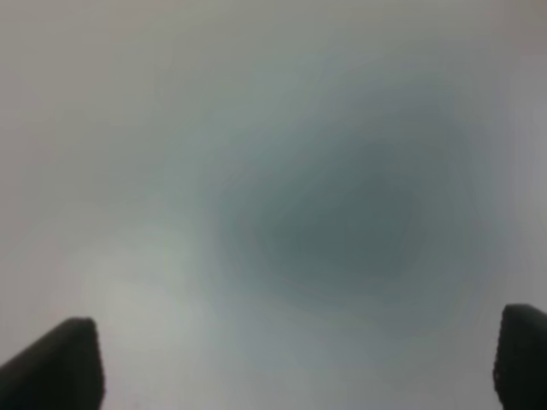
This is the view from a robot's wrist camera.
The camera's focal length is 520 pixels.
### Can you tell how far the point at (134, 73) is from the camera?
Approximately 30.2 centimetres.

### 50 centimetres: is the point at (382, 274) farther than that from the camera?
No.

### How much is the distance from the point at (403, 43) to the point at (111, 61)?
Approximately 17.0 centimetres.

### Taking depth into account, what's the distance between the point at (196, 219) and the point at (197, 258)?
Approximately 2.3 centimetres.

### how far away is the point at (132, 358) from the camera in this shot
Approximately 29.7 centimetres.

### How far is the point at (403, 43) from me, looking through this camera?
Approximately 30.6 centimetres.

